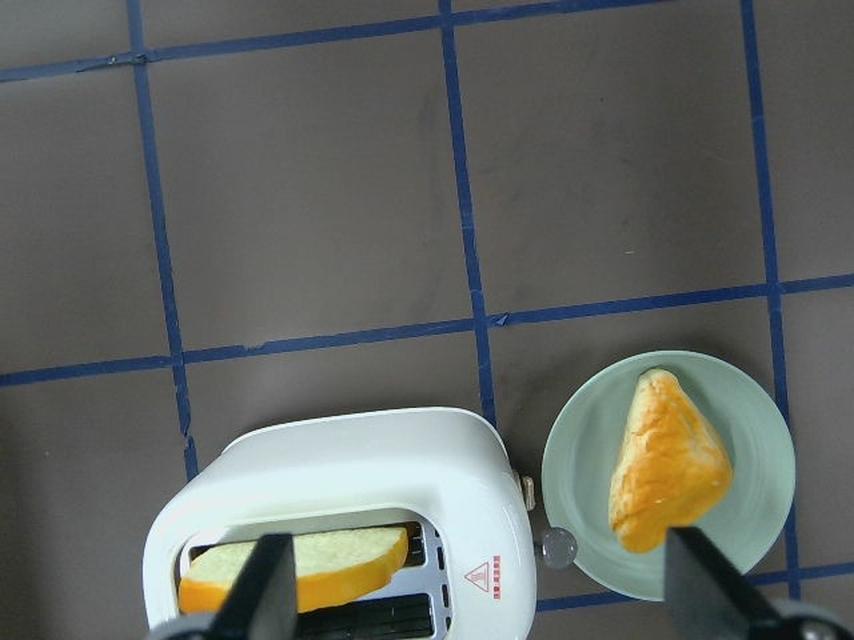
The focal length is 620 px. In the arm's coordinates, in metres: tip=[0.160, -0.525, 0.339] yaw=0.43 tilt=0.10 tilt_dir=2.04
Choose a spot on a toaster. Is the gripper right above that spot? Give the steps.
Toaster: pixel (334, 479)
Spot straight below the gripper: (448, 392)
Gap right in the image ≈ -0.069 m
Gap up in the image ≈ -0.030 m
Image right, in the arm's axes = (cos(yaw), sin(yaw)) = (cos(0.43), sin(0.43)) = (0.909, 0.417)
Image up, in the arm's axes = (-sin(yaw), cos(yaw)) = (-0.417, 0.909)
Move = gap right × image right + gap up × image up = -0.069 × (0.909, 0.417) + (-0.030) × (-0.417, 0.909) = (-0.050, -0.056) m
Target = tip + move = (0.160, -0.525) + (-0.050, -0.056) = (0.110, -0.581) m
Length of the move = √((-0.050)² + (-0.056)²) = 0.075 m
Lined up (within 0.02 m)? 0.075 ≥ 0.02, so no
